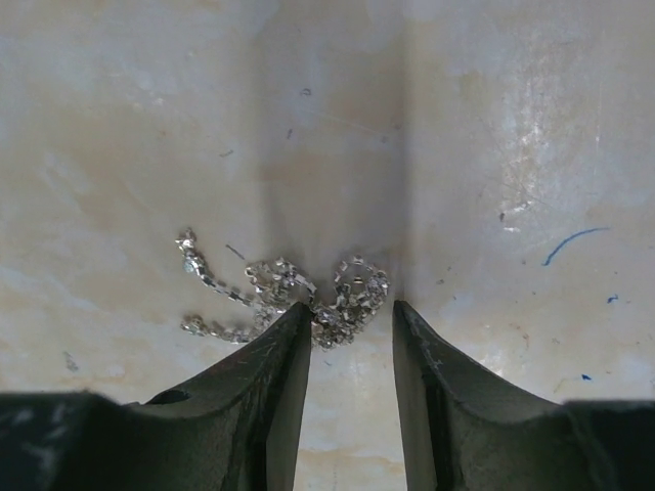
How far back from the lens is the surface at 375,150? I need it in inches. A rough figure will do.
The surface at 375,150 sits about 5 inches away.

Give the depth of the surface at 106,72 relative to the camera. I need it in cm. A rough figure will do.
The camera is 12 centimetres from the surface at 106,72.

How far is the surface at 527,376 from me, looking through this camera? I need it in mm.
157 millimetres or so.

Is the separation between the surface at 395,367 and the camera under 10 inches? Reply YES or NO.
YES.

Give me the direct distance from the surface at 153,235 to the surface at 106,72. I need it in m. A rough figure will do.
I'd say 0.05 metres.

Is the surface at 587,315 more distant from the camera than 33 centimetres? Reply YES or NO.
NO.

